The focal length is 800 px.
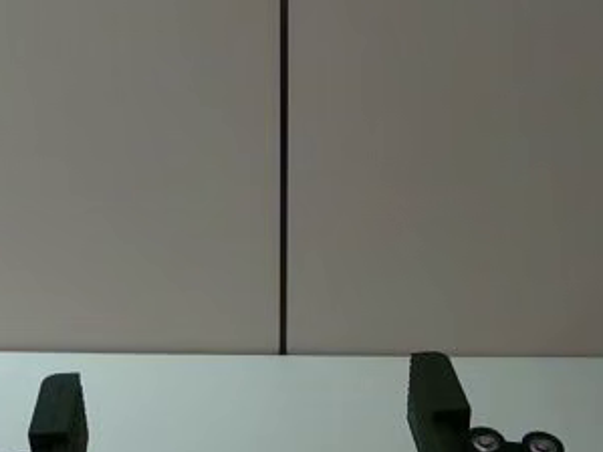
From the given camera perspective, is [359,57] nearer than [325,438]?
Yes

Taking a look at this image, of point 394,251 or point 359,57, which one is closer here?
point 359,57

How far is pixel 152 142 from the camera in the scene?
42.6 centimetres

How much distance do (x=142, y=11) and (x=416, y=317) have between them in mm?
244

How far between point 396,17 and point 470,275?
164 mm

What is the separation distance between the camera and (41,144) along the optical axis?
0.42 metres

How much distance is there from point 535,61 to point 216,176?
0.18 m

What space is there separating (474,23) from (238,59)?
120mm

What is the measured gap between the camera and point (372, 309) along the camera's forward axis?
1.602ft

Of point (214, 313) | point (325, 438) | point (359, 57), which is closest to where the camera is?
point (359, 57)

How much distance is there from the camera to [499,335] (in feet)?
1.64

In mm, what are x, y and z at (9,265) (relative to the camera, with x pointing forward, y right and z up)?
(464, -175, -24)

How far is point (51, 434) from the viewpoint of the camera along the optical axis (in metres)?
0.16

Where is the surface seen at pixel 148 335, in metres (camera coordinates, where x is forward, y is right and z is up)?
(0.494, -0.095, -0.068)

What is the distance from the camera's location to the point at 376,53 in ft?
1.33

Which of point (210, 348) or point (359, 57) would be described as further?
point (210, 348)

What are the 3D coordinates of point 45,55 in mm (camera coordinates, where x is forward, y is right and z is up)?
(399, -134, 89)

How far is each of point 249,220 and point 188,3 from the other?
13.0 cm

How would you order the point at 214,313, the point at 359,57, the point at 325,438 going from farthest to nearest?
1. the point at 214,313
2. the point at 325,438
3. the point at 359,57

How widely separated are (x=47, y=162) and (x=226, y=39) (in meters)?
0.12

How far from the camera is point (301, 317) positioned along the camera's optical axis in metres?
0.49

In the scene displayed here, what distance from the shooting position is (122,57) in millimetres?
401

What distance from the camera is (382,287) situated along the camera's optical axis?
18.89 inches
